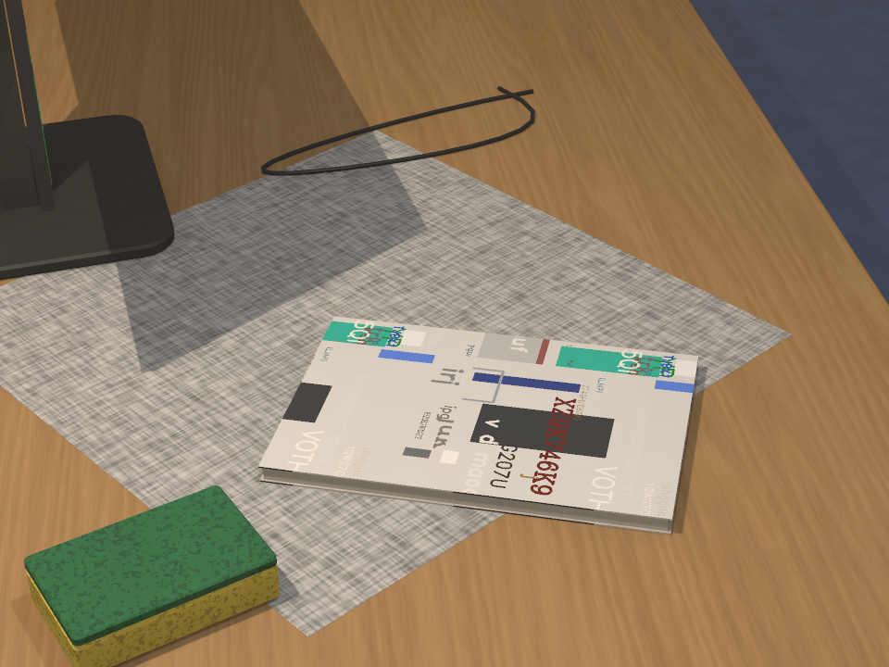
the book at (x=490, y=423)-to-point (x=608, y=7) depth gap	22 inches
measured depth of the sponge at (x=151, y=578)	33 inches
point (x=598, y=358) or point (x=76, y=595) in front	Point (x=76, y=595)
